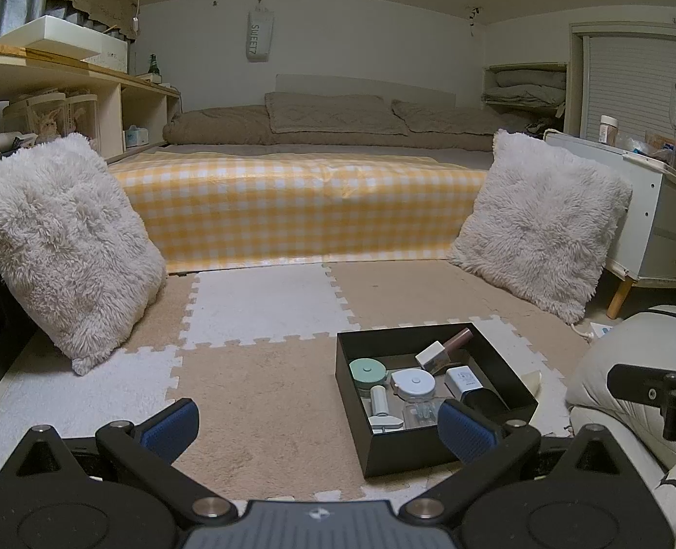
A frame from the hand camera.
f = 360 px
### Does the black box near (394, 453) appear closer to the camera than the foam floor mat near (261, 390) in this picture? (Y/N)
Y

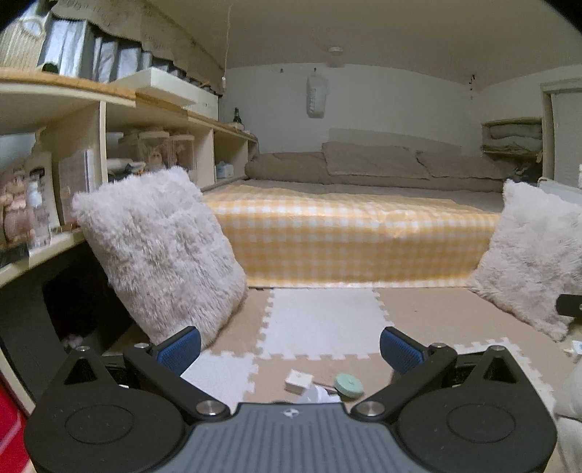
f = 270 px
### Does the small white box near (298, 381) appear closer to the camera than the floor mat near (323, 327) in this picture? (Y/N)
Y

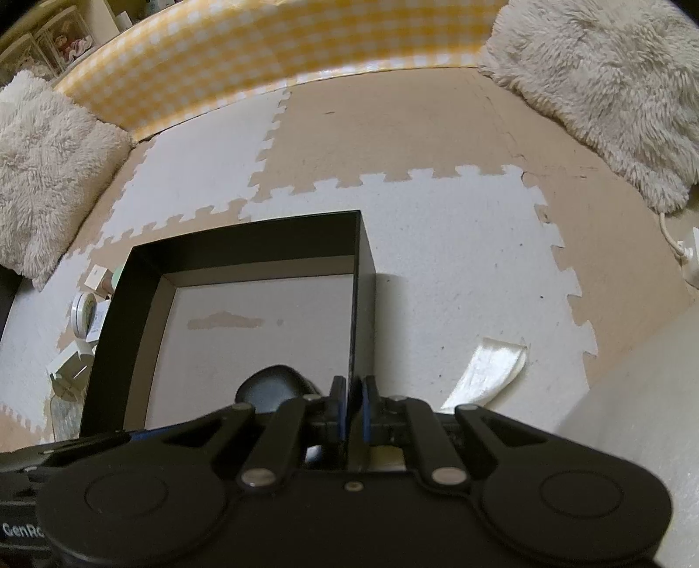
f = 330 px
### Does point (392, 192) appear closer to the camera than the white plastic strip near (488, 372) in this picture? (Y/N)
N

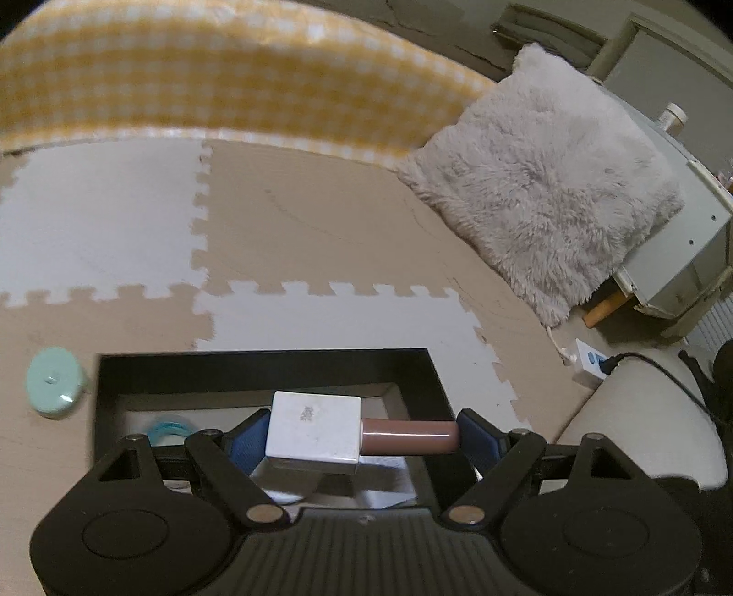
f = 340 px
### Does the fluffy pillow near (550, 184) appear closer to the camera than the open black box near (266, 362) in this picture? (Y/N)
N

